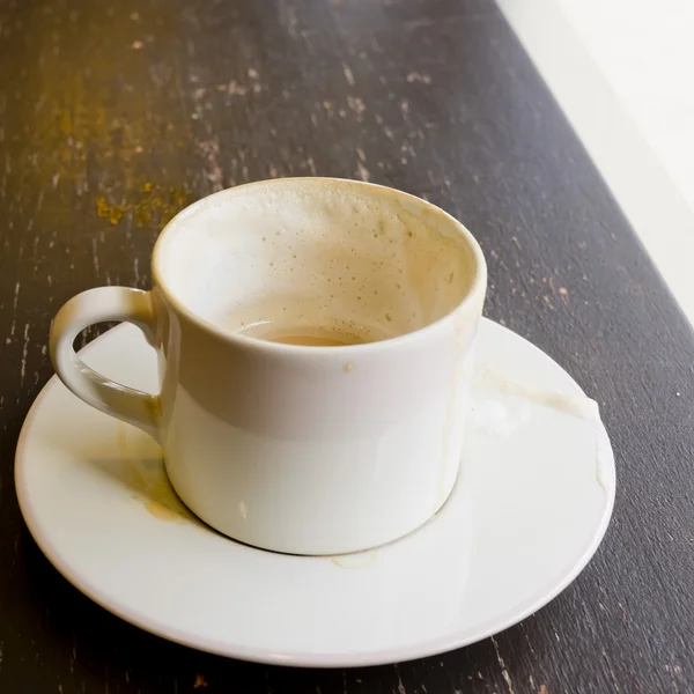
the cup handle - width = 2.6cm
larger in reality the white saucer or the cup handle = the white saucer
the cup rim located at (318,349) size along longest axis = 7.9cm
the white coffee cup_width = 9.4cm
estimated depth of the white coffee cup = 30.6cm
